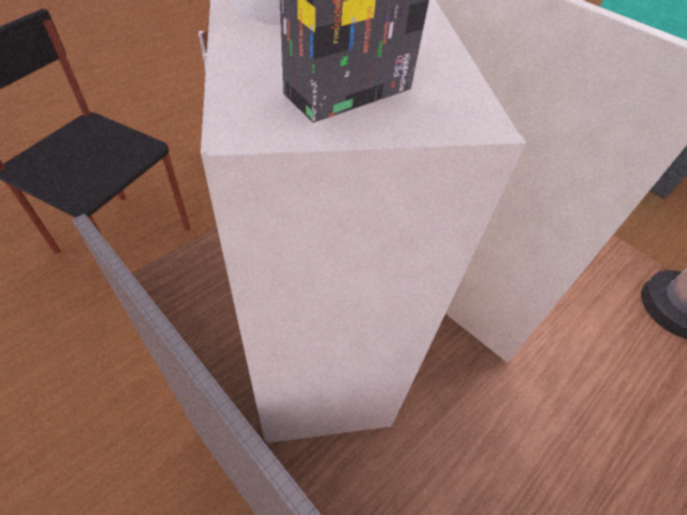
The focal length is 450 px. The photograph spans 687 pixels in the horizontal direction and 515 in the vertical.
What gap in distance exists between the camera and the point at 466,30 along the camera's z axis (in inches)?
19.95

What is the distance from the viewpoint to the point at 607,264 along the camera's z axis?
937 millimetres

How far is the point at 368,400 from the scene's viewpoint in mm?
592

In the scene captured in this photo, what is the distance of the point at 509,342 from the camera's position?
74.3cm

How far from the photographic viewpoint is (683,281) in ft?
2.682

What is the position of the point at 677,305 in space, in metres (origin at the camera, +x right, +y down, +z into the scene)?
(0.619, 0.088, 0.833)

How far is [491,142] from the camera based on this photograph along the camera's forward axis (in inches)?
10.82

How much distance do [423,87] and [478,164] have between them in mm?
70

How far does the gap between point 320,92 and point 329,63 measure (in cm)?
1.7

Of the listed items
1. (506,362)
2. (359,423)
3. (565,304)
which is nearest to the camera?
(359,423)

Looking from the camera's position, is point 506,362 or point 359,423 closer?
point 359,423

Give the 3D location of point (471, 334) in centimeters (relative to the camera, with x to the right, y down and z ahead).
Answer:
(22.9, 13.7, 80.4)

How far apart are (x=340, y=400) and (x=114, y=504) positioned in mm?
1186

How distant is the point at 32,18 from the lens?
1.460m

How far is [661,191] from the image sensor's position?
2401 mm

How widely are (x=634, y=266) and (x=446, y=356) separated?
48.4 centimetres

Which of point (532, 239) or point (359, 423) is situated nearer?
point (532, 239)

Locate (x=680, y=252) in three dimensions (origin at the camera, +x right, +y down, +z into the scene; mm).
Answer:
(1630, -23, 2180)

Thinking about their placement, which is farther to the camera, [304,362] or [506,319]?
[506,319]

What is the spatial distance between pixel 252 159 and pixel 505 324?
0.588m

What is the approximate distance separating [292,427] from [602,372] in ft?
1.785

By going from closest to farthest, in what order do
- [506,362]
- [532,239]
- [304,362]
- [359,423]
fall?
[304,362] → [532,239] → [359,423] → [506,362]

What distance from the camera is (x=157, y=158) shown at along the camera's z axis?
5.452 feet
